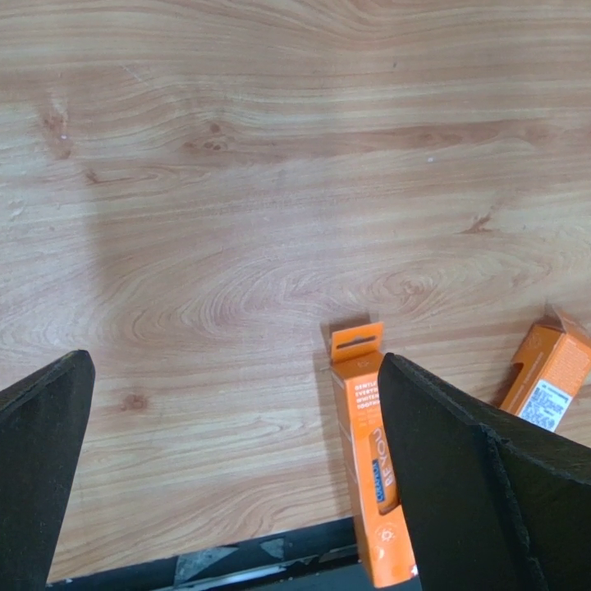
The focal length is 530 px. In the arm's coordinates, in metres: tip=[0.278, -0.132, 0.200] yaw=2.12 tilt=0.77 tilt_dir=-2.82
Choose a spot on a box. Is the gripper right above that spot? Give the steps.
Box: at (553, 359)
Going straight down, the gripper lands at: (174, 291)
Gap right in the picture ≈ 0.256 m
Gap up in the picture ≈ -0.049 m
Picture right, in the arm's axes = (cos(yaw), sin(yaw)) = (cos(2.12), sin(2.12)) = (-0.522, 0.853)
Picture up, in the arm's axes = (-sin(yaw), cos(yaw)) = (-0.853, -0.522)
Move = gap right × picture right + gap up × picture up = 0.256 × (-0.522, 0.853) + (-0.049) × (-0.853, -0.522) = (-0.092, 0.244) m
Target = tip + move = (0.278, -0.132) + (-0.092, 0.244) = (0.186, 0.112) m
Distance to move = √((-0.092)² + 0.244²) = 0.261 m
Lined up (within 0.02 m)? 0.261 ≥ 0.02, so no
